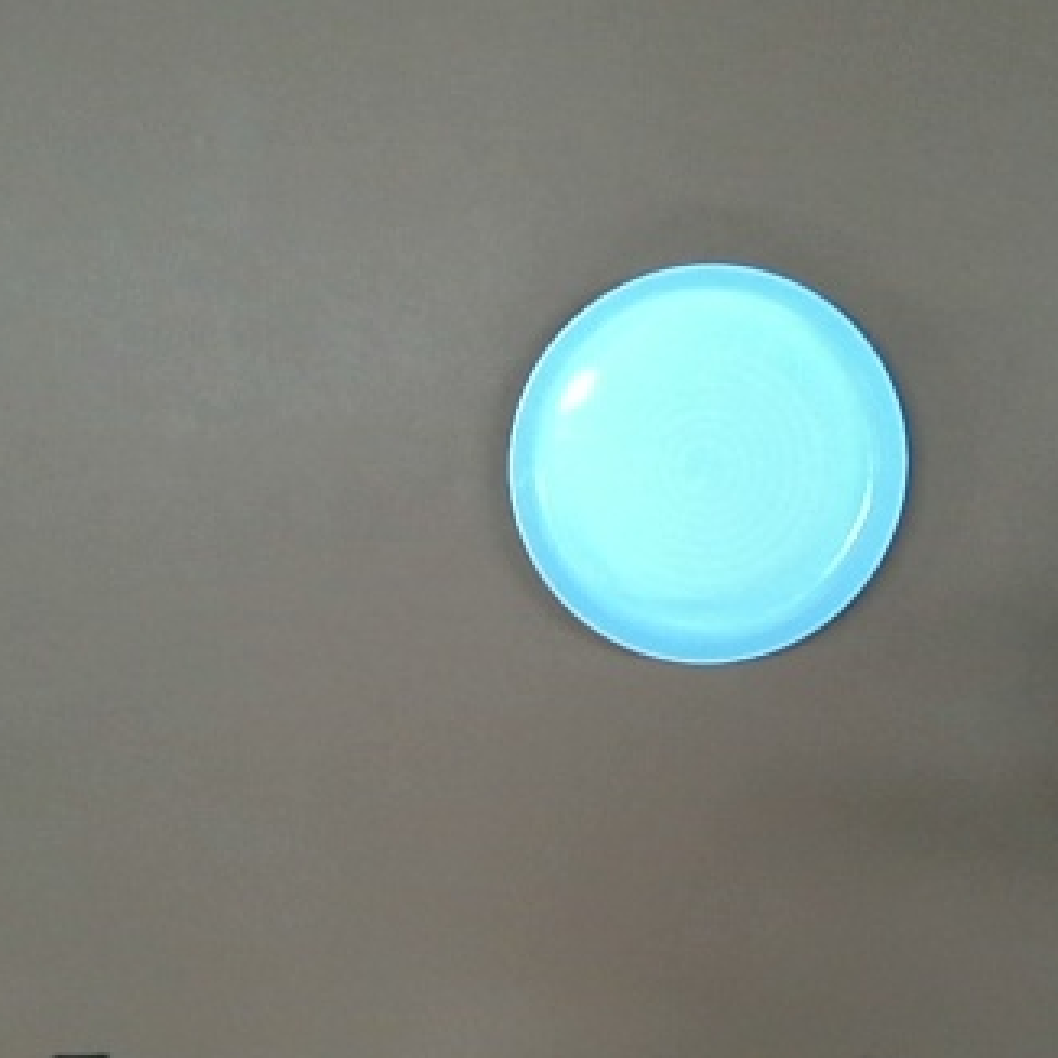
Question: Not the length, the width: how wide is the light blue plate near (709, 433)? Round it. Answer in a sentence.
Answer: From the image, the width of the light blue plate near (709, 433) is estimated at 7 inches.

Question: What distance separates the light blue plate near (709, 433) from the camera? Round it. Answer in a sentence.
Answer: The distance between the lens and the light blue plate near (709, 433) is 23 inches.

